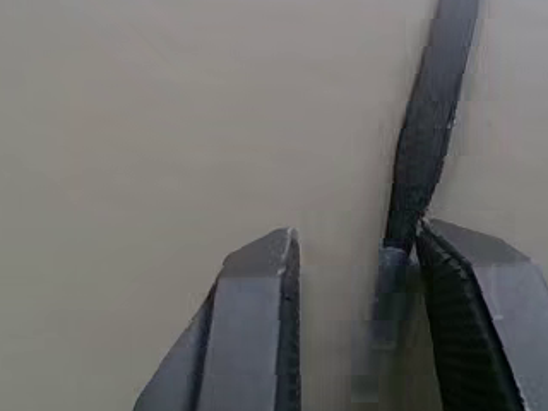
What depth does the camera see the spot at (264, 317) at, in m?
0.069 m from the camera.
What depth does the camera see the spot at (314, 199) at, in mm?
106 mm or so.
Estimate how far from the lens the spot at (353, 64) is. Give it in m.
That's 0.123 m.
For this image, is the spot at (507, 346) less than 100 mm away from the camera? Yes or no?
Yes
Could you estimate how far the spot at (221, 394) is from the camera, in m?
The spot at (221, 394) sits about 0.063 m away.
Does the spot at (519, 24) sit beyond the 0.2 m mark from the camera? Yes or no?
No
